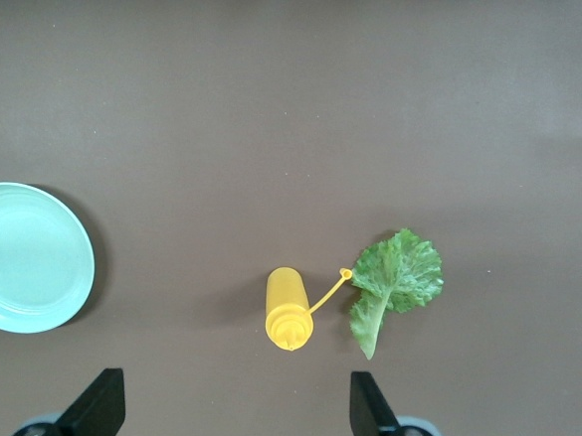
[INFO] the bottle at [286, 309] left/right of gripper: right
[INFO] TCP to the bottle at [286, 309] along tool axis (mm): 212
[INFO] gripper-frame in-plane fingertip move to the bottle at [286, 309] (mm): right: 32, then down: 33
